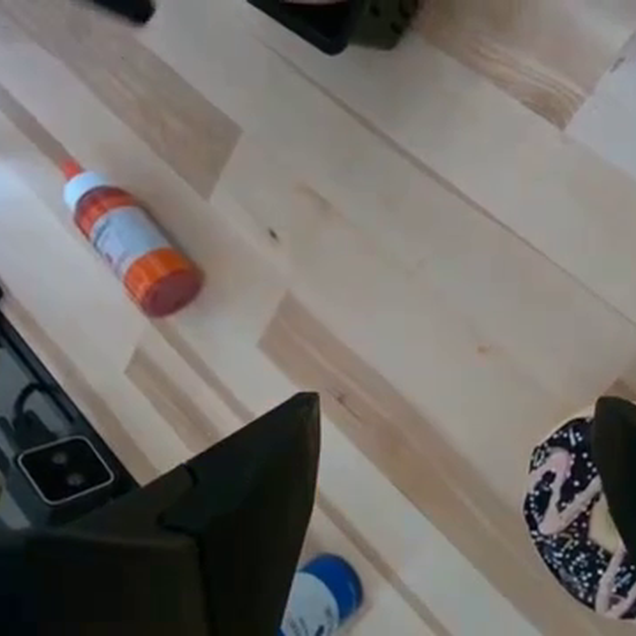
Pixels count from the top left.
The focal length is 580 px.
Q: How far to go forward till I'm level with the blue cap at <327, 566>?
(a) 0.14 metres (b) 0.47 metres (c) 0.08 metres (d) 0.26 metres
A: a
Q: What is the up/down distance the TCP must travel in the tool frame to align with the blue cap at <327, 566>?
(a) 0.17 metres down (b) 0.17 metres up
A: a
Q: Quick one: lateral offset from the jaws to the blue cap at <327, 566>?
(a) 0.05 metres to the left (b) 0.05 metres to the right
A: a
